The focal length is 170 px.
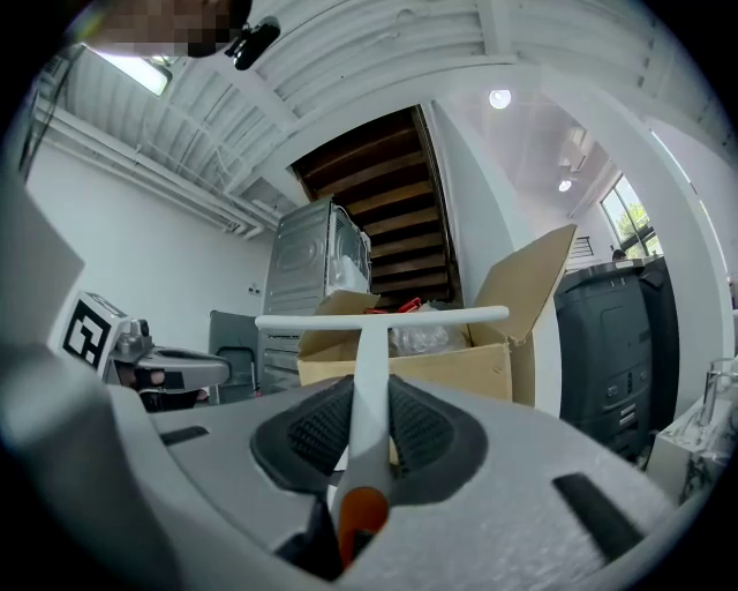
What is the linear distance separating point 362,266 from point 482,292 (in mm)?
770

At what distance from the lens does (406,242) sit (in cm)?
187.2

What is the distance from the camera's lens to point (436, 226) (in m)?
1.701

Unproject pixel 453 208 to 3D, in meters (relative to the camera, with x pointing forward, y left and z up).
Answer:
(1.573, -0.839, 0.832)

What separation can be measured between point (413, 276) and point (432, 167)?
1264mm

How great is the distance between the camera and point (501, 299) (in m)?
0.417

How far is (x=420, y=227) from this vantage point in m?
1.727

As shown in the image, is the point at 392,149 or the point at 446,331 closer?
the point at 446,331

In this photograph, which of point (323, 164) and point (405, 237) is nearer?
point (323, 164)

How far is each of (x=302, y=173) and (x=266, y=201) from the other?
2.473 ft

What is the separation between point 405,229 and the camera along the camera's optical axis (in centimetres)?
173.4

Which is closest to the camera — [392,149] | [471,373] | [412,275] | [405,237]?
[471,373]

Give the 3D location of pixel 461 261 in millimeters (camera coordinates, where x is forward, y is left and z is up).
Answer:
(1794, -1010, 321)

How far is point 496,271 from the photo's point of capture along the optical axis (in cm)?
59.8

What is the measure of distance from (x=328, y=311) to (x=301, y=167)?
1777 mm

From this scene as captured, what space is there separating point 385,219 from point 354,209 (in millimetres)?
347

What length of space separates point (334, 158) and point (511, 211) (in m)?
1.528

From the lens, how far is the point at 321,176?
4.996ft

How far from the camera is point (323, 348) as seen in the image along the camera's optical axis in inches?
24.68

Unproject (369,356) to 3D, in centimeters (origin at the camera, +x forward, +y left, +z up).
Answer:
(10.9, 0.1, -4.3)

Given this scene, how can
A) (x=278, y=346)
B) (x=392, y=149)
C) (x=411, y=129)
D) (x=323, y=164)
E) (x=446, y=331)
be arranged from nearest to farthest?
(x=446, y=331), (x=278, y=346), (x=411, y=129), (x=392, y=149), (x=323, y=164)

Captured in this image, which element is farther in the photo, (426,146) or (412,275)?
(412,275)

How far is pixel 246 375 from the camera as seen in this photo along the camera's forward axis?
173.2cm
